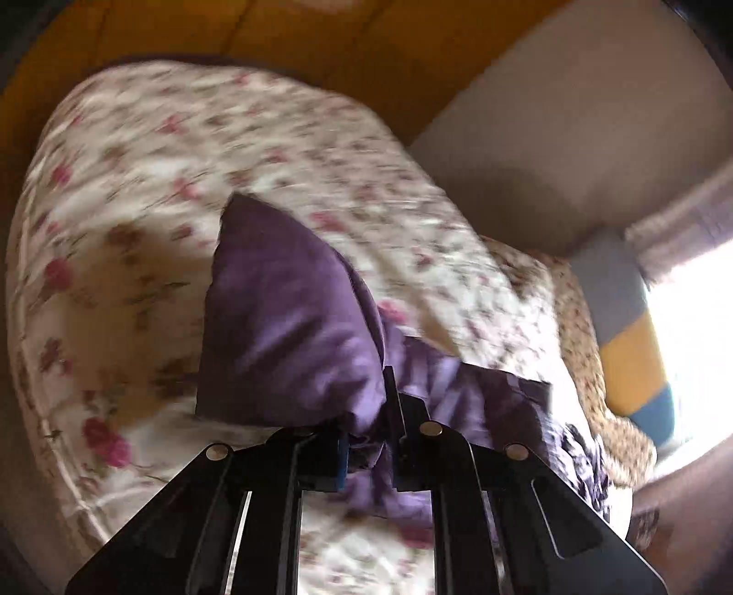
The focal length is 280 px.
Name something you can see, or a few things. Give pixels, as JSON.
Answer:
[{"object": "jacket", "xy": [293, 330]}]

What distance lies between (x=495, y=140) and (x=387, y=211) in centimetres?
121.7

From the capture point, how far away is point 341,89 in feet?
2.658

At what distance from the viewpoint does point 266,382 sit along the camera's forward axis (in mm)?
90

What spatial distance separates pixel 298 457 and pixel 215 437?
7.5cm

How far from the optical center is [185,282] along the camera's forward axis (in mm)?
141

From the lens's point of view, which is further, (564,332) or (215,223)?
(564,332)

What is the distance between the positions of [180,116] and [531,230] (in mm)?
1345

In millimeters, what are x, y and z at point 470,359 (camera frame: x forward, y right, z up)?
(264, 103, -52)

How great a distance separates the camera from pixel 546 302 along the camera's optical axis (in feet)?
2.030

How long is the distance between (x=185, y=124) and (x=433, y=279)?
30.9 centimetres

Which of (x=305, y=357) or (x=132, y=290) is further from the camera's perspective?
(x=132, y=290)

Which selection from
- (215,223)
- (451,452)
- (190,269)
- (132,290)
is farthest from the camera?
(215,223)

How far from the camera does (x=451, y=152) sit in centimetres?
127.4

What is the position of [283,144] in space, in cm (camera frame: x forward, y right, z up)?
(26.8, -9.2, 18.1)

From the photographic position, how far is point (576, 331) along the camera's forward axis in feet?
2.643

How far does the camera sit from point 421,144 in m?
1.371

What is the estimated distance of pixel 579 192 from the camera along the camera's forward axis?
0.913 m
